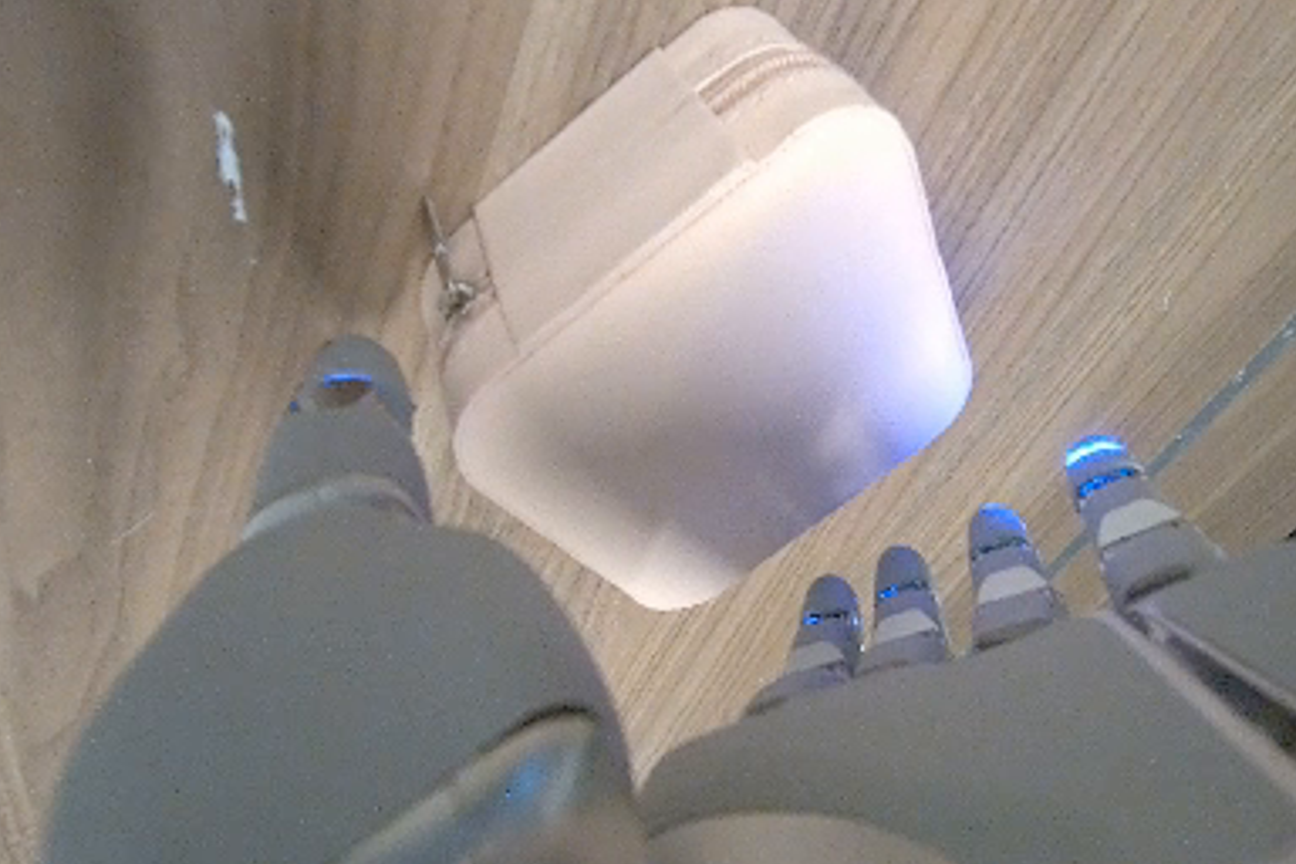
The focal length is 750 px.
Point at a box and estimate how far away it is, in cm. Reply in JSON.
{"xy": [703, 305], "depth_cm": 13.6}
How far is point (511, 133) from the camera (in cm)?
15.5
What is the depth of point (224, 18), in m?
0.12
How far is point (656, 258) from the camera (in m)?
0.13
